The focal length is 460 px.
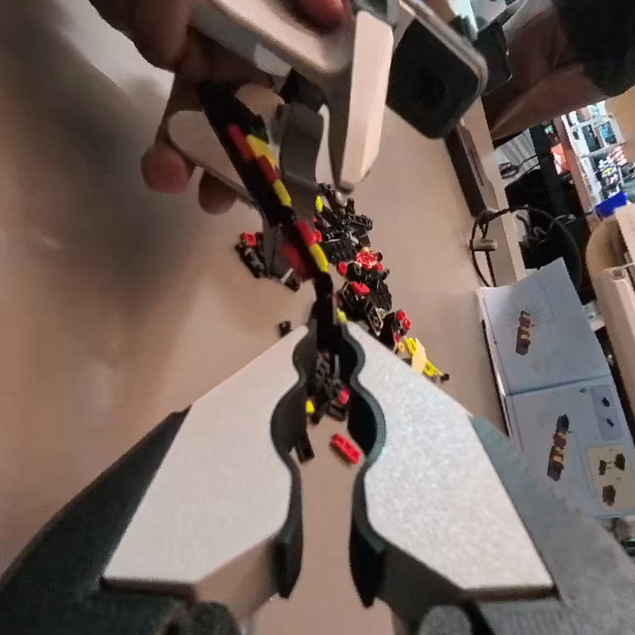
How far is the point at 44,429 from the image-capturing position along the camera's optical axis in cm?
16.1

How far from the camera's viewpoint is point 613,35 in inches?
35.06

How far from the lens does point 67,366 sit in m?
0.176

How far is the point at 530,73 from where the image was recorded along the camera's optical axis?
0.966m

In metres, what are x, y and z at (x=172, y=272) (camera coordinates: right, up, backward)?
(-0.069, 0.019, -0.228)

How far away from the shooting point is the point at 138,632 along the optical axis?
55 millimetres

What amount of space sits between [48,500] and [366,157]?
0.151 metres

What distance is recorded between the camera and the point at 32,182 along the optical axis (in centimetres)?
19.4

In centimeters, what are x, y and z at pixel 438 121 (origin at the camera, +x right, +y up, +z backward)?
(6.7, 10.5, -26.7)

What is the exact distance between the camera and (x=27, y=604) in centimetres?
5.8

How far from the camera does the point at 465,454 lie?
82 millimetres

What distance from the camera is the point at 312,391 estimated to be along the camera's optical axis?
26.4 centimetres

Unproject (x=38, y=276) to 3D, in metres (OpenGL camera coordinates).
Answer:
(-0.105, 0.013, -0.181)

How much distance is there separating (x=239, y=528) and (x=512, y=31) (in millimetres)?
1163
